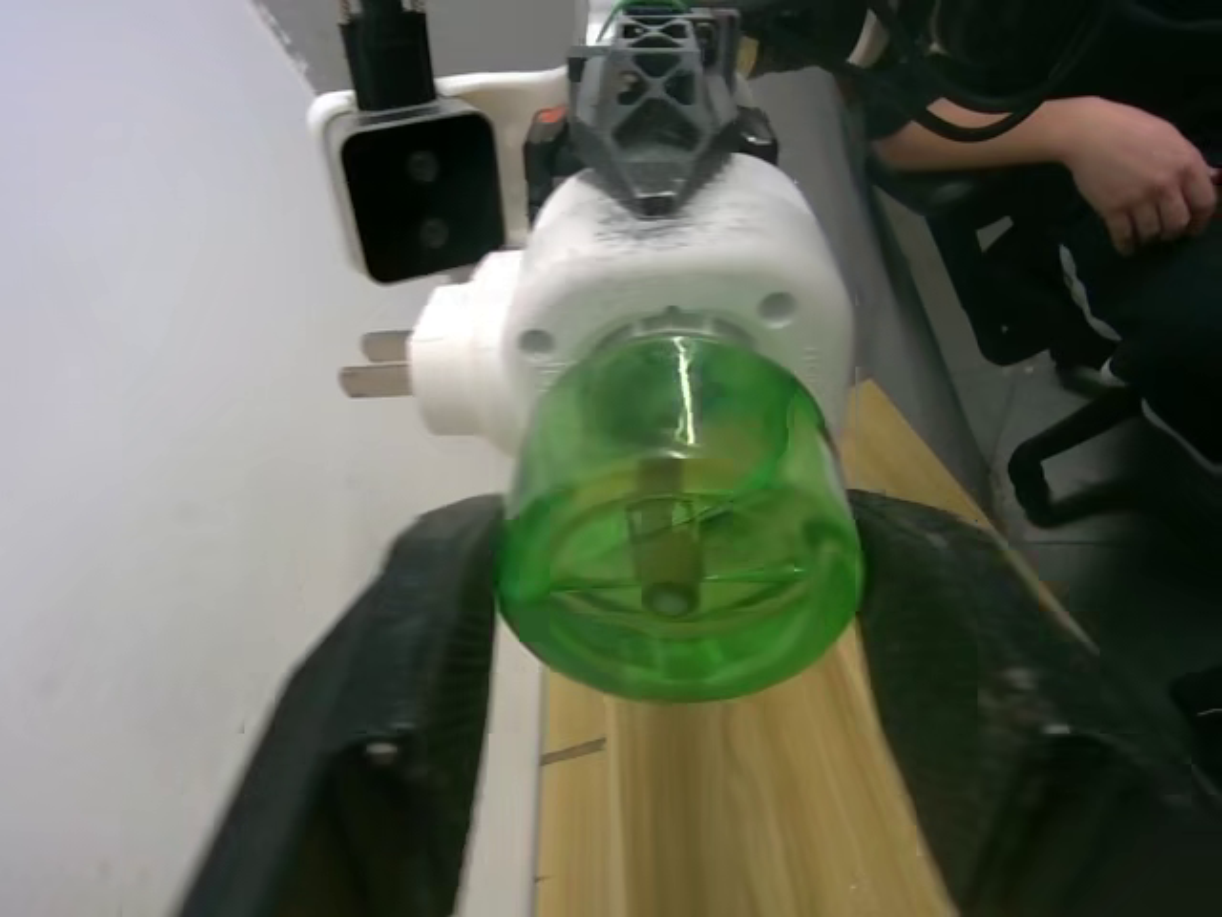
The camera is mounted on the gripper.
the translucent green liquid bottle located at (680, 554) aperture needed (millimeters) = 42
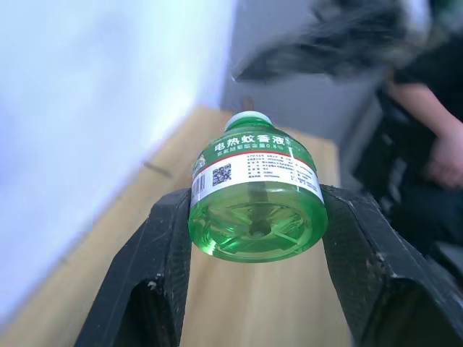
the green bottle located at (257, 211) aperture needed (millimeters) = 38
